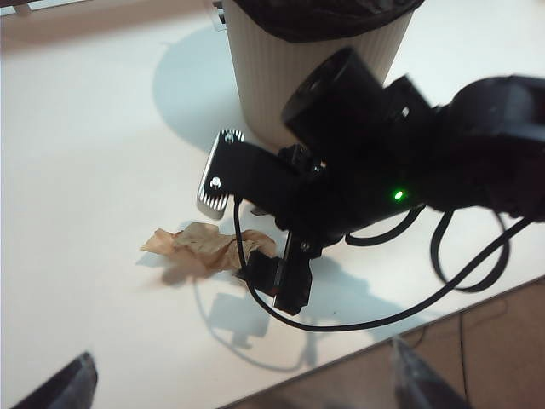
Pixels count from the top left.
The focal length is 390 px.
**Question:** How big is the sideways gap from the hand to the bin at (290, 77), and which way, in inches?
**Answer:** right 0.7 in

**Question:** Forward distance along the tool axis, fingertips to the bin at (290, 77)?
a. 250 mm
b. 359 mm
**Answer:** b

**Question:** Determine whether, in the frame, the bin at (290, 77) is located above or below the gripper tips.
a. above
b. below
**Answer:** a

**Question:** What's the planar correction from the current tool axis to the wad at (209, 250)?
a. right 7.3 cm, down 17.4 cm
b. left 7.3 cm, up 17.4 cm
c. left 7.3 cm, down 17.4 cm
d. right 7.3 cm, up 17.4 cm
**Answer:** c

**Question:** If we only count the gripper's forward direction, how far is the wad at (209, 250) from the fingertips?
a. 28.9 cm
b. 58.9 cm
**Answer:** a

